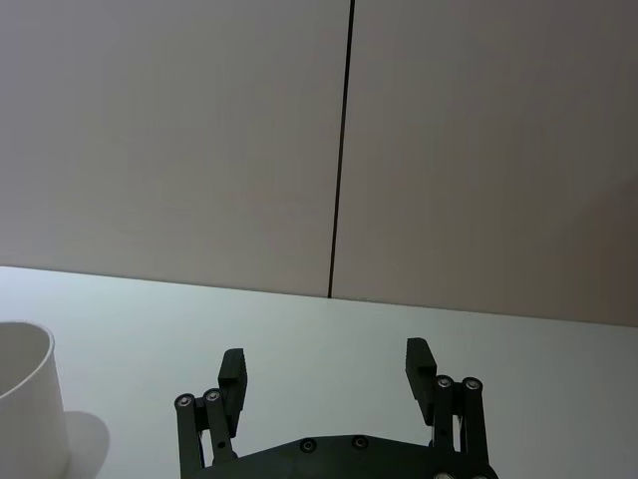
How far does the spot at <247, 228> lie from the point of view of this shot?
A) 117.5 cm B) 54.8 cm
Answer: B
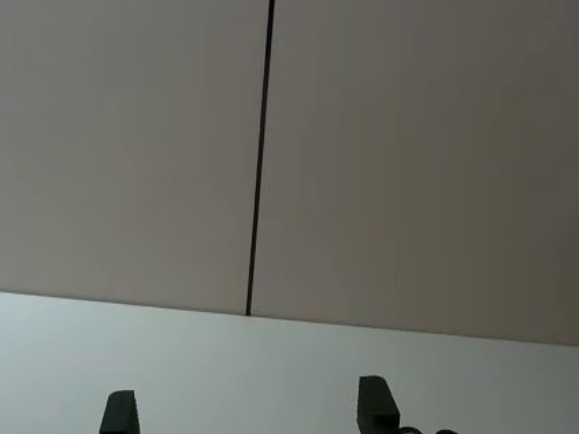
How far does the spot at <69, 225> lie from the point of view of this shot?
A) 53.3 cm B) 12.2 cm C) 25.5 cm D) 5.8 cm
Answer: A
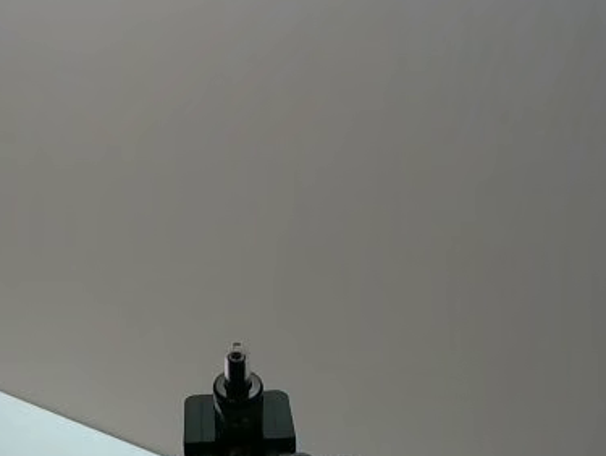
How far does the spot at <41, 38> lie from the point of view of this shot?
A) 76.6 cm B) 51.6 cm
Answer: B
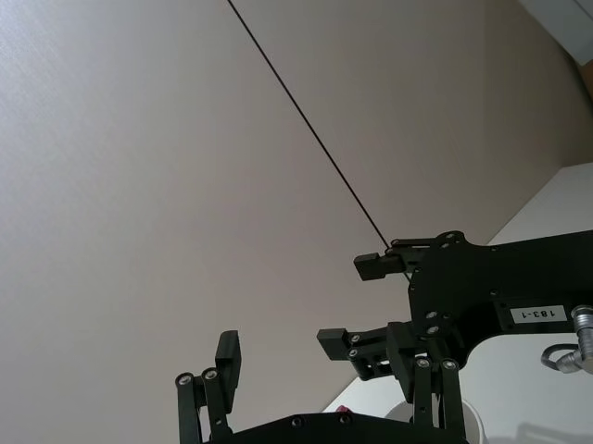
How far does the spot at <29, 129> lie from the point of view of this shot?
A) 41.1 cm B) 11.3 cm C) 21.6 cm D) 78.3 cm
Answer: A
